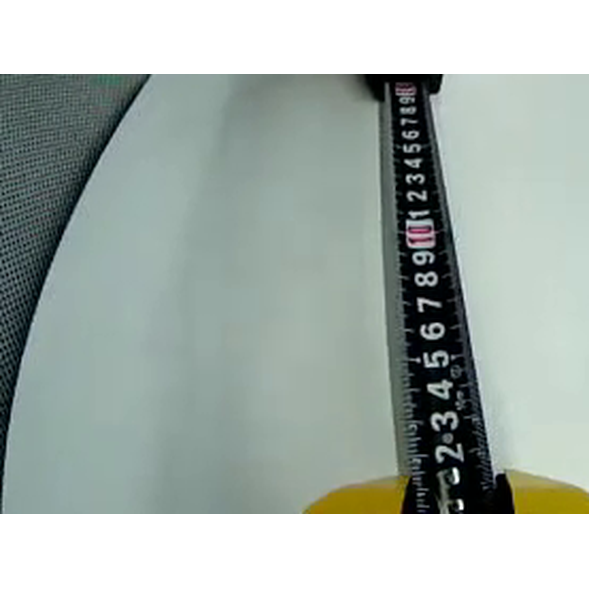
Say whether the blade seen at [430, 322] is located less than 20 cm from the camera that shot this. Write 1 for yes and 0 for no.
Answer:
1
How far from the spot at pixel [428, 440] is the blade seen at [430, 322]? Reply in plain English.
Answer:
I'd say 3.8 cm.
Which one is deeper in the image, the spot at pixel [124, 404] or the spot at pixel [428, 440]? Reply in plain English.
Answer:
the spot at pixel [124, 404]
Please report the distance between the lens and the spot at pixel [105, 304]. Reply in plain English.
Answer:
It's 21.2 cm away.
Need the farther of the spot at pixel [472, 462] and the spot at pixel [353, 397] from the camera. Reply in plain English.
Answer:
It's the spot at pixel [353, 397].
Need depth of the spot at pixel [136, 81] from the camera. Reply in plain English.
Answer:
The camera is 35.3 cm from the spot at pixel [136, 81].
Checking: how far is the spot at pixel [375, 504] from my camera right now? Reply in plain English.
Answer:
About 9.0 cm.
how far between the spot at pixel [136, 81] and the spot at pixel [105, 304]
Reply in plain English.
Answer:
About 23.8 cm.
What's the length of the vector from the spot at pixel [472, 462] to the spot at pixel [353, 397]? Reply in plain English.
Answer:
~4.9 cm
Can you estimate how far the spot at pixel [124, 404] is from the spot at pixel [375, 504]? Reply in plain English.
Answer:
12.6 cm or so.
